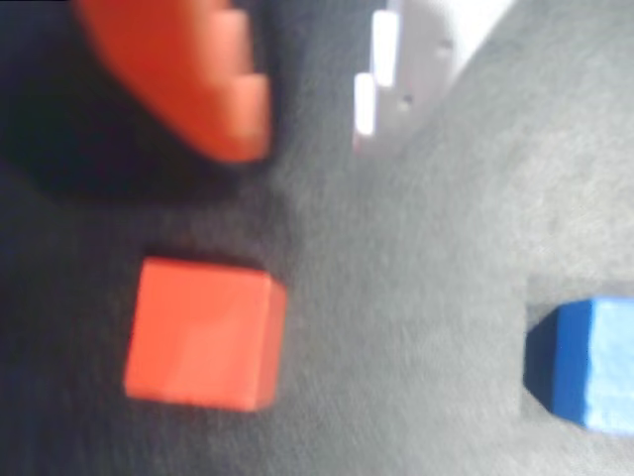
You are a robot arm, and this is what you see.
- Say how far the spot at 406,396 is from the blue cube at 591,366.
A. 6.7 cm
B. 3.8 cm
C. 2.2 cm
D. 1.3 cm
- B.
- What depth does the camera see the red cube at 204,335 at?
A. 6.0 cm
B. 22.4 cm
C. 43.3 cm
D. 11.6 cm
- D.
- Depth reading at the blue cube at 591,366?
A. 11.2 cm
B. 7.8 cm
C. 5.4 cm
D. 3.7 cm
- A.
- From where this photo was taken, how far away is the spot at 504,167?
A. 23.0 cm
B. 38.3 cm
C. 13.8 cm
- C.
